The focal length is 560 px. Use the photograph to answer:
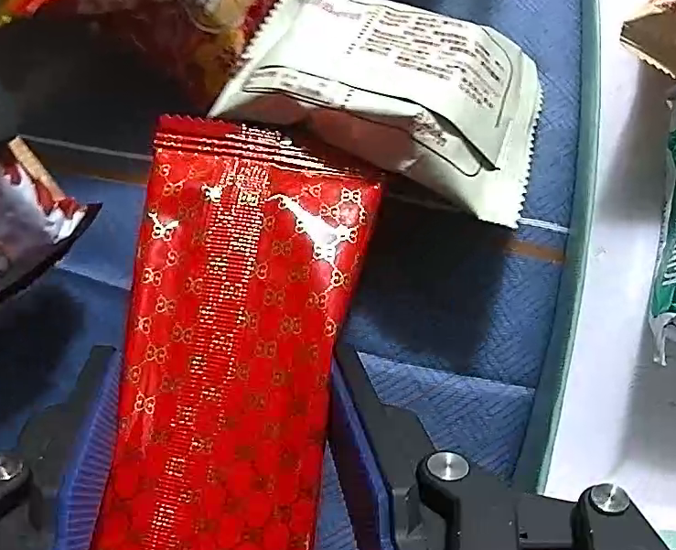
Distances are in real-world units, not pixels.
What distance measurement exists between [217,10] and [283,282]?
84mm

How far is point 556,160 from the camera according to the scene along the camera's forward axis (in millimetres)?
156

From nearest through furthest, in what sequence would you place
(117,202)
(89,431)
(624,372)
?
(89,431) → (624,372) → (117,202)

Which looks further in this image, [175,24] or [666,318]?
[175,24]

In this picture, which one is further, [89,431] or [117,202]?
[117,202]

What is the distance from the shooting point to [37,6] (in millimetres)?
140

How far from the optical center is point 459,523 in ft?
0.24

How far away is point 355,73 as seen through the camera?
0.14 m

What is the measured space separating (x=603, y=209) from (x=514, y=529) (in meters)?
0.11

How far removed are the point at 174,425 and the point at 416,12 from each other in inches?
4.68

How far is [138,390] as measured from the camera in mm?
108

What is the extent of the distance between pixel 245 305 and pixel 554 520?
2.93 inches

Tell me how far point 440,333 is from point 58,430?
10.1 cm

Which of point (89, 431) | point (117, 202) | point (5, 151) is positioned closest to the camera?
point (89, 431)

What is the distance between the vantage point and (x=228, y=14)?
0.484ft

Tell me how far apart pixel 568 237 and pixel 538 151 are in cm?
2.7

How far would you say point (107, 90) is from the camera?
175 millimetres

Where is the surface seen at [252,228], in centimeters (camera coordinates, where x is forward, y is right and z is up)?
(12.2, -1.9, 1.0)

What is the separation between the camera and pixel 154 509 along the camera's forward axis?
0.10 meters

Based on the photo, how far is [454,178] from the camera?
130 millimetres

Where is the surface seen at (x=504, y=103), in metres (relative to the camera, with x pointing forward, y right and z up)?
(0.143, 0.047, 0.044)

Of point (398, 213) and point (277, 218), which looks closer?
point (277, 218)

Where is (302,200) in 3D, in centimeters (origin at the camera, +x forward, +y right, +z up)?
(12.7, -0.8, 1.7)
